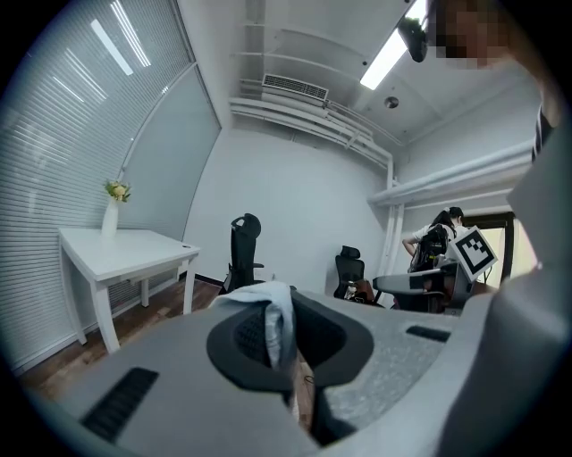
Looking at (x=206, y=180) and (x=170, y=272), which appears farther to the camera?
(x=206, y=180)

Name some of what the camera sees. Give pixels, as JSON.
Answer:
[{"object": "clothing", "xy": [261, 296]}]

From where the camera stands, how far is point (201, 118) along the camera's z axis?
121.7 centimetres

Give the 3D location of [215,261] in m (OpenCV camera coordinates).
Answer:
(-1.055, 0.553, 1.862)

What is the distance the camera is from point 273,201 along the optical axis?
2088 millimetres

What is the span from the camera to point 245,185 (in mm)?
2039

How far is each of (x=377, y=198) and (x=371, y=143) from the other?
958 mm

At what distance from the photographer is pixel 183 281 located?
5.196 ft

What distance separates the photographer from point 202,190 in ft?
5.951

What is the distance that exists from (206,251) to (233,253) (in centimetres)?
104.3

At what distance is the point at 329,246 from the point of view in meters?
2.156

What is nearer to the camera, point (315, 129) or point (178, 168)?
point (178, 168)

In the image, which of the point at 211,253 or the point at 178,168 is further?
the point at 211,253

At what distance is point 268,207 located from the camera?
2067 millimetres

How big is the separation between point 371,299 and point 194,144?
2.920m

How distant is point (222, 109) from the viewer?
154.7 cm

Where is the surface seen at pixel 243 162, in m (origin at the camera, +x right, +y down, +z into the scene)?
(-0.704, -1.036, 2.071)

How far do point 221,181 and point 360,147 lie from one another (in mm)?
2422
